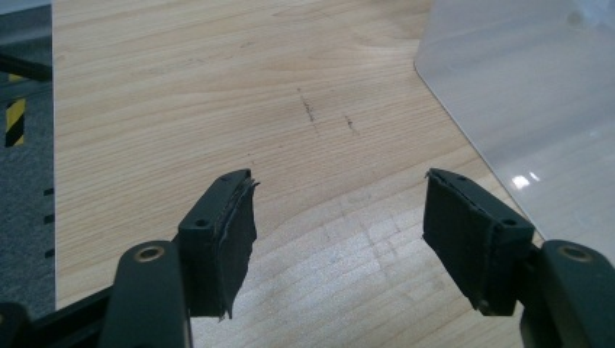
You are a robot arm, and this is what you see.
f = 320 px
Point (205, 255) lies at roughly 0.069 m from the camera.
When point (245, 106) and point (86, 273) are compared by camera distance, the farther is point (245, 106).
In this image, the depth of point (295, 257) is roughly 0.157 m.
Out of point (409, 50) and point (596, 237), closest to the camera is point (596, 237).
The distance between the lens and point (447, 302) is 0.146 m.
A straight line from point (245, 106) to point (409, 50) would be 0.126 m long.
